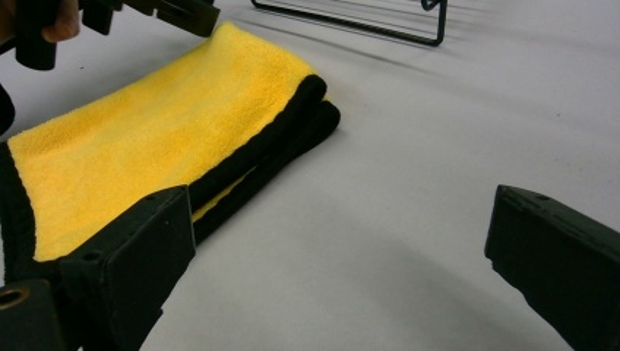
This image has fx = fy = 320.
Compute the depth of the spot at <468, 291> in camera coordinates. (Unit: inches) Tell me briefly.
Depth: 4.9 in.
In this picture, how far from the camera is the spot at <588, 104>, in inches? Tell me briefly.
The depth is 6.4 in.
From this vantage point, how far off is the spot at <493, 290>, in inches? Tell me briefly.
Maybe 4.8 in.
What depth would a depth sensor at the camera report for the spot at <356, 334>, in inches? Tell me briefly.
4.9 in.
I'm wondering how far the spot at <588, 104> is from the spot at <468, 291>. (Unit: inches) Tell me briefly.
They're about 4.8 in apart.
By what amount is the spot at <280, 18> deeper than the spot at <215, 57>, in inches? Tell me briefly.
That's about 2.8 in.
